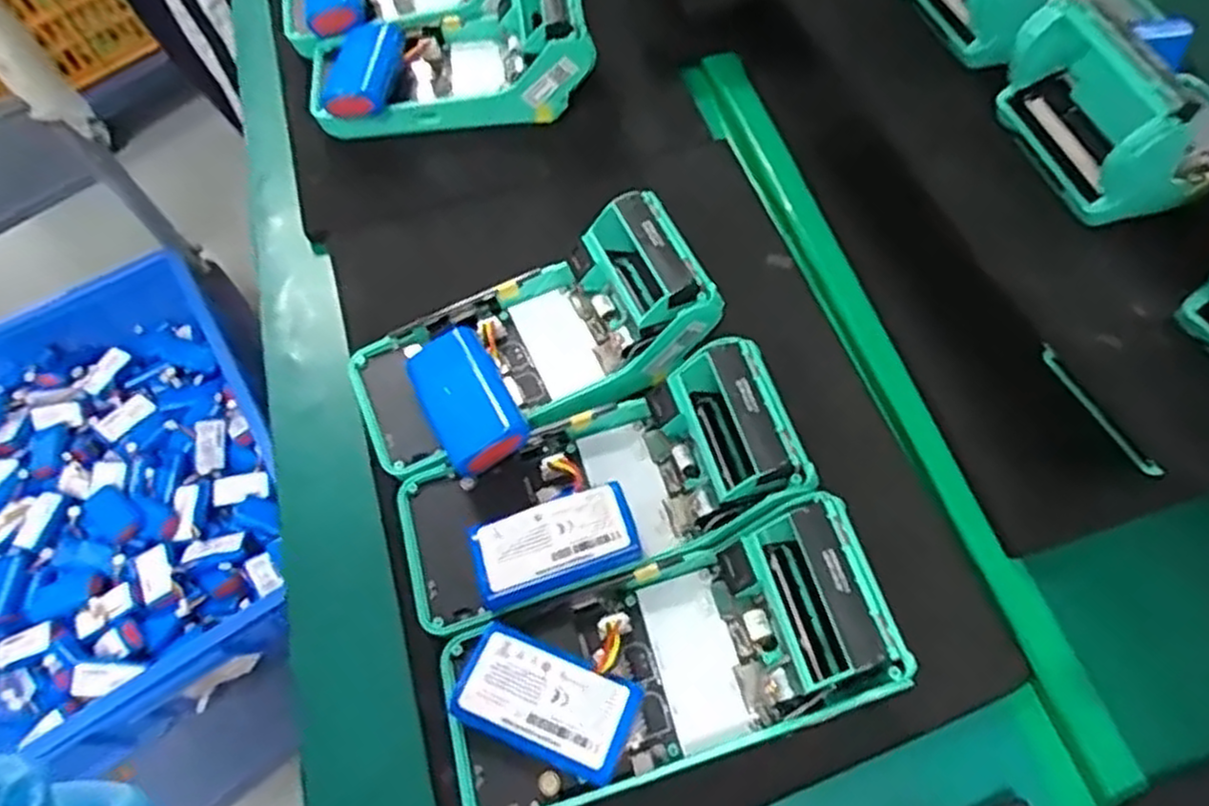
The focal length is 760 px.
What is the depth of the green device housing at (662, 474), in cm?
32.2
